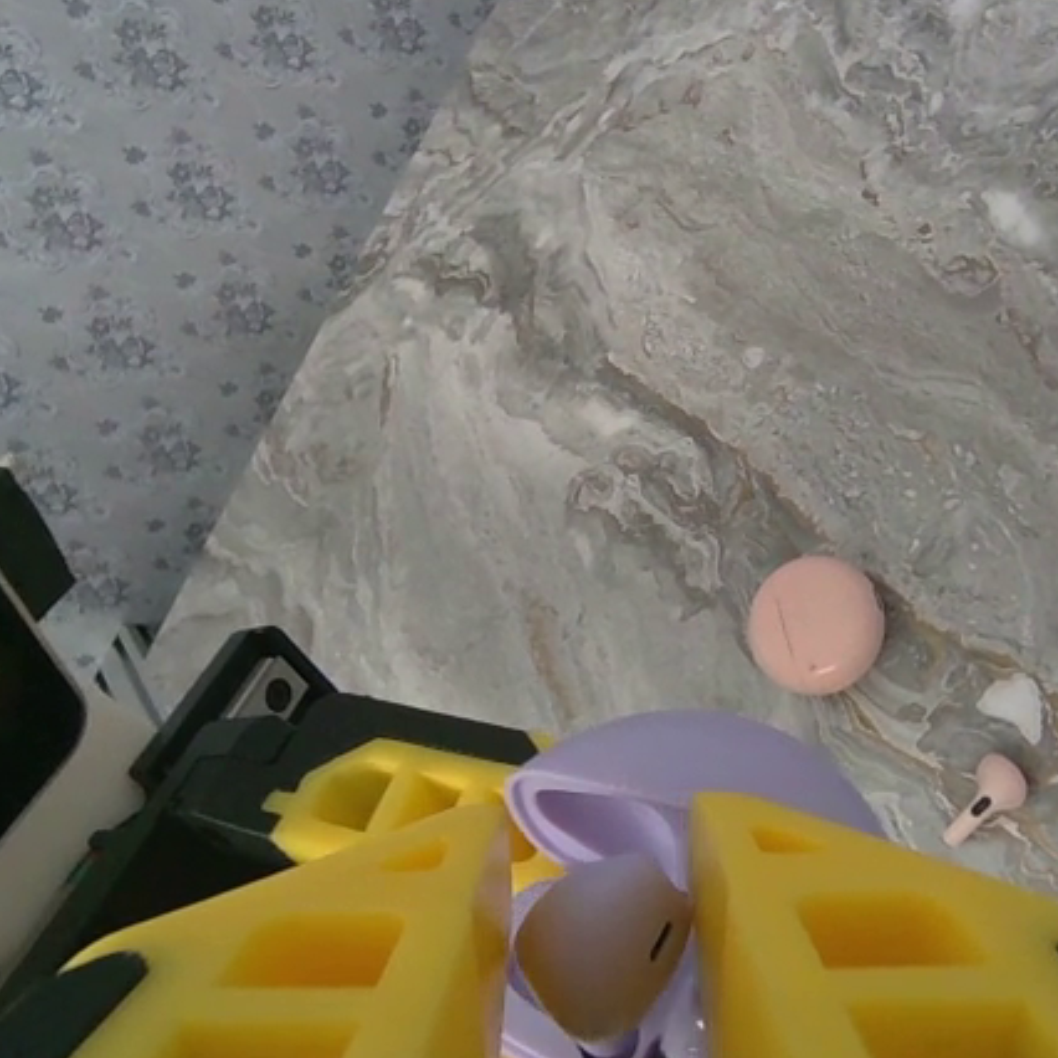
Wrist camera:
Q1. Would you say the pink round case at pixel (813, 619) is narrower than 100 mm? (yes/no)
A1. Yes.

Q2. Please say which way the pink round case at pixel (813, 619) must be moved horizontally for it to be centred in this photo.
A2. Left.

